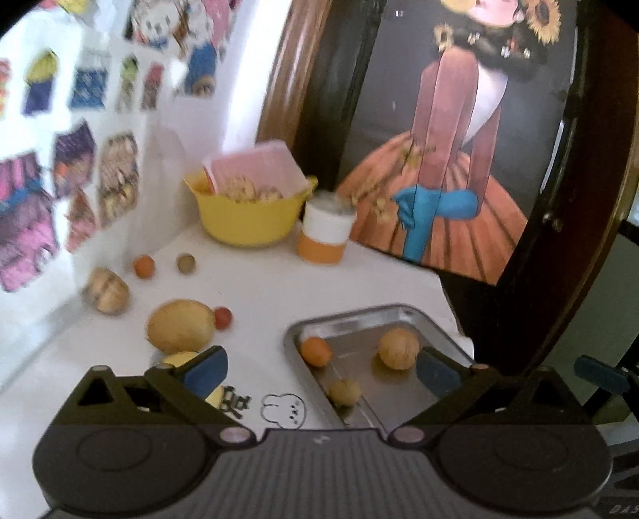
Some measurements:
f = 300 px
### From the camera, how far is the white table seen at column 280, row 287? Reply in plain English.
The white table seen at column 280, row 287 sits about 0.406 metres away.

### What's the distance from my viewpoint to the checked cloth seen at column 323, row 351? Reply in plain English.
I can't tell, because I don't see any checked cloth.

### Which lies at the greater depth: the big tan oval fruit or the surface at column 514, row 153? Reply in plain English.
I think the surface at column 514, row 153.

